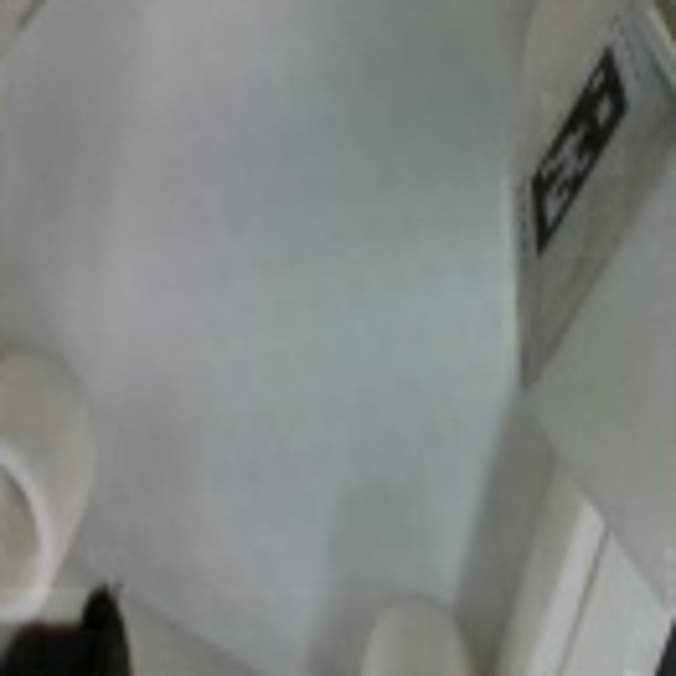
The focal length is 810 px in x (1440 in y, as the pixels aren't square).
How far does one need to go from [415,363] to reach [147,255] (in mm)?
72

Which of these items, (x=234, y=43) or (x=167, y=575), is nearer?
(x=234, y=43)

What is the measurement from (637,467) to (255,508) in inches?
5.48

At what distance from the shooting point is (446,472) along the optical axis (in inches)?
8.79

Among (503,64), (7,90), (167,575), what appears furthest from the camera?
(167,575)

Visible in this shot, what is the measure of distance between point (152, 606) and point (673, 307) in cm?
17.8

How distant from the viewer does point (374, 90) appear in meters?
0.199

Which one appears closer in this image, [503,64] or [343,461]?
[503,64]

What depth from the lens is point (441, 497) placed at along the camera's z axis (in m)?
0.226

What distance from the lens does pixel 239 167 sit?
0.689ft

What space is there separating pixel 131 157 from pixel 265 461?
0.191ft

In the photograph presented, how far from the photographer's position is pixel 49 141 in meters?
0.217

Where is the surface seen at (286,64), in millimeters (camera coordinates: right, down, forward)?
(-13, -38, 201)

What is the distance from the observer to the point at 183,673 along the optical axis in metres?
0.240

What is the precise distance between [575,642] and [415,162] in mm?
79

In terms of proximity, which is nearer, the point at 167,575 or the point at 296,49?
the point at 296,49

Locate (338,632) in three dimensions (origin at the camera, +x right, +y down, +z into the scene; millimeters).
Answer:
(0, 48, 241)

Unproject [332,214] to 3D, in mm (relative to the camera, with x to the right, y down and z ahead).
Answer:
(-1, -18, 209)

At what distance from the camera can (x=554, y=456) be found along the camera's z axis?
0.216 metres

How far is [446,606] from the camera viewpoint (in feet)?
0.768

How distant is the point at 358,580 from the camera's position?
236mm

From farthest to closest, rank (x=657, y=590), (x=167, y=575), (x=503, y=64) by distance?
(x=167, y=575)
(x=503, y=64)
(x=657, y=590)

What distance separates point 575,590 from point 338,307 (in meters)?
0.073
